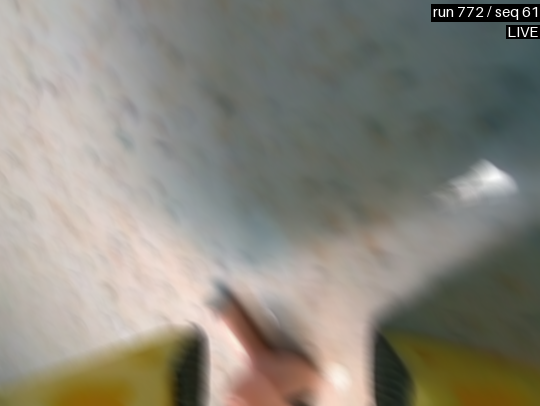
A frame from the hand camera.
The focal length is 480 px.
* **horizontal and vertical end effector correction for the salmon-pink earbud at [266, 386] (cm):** left by 0.5; down by 1.1
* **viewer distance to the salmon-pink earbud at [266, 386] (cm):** 9.9
